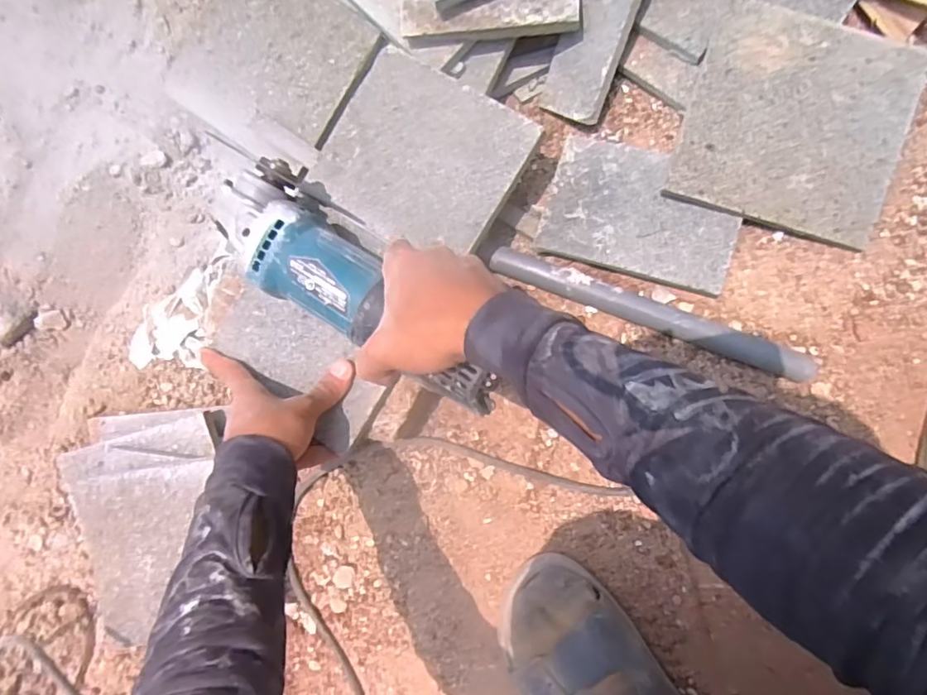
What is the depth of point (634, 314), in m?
0.435
